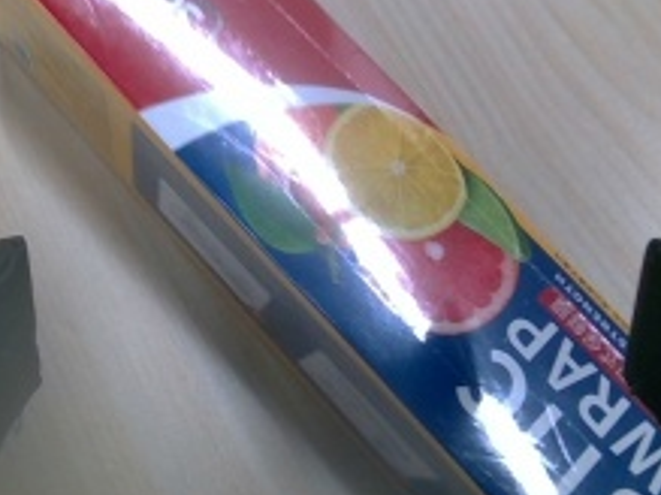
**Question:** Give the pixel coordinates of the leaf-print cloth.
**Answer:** Not in the image

**Question:** I'm wondering how far the plastic wrap box at column 312, row 209 is from the spot at column 52, row 188. [centimetres] Leave out the unit.
**Answer:** 8.1

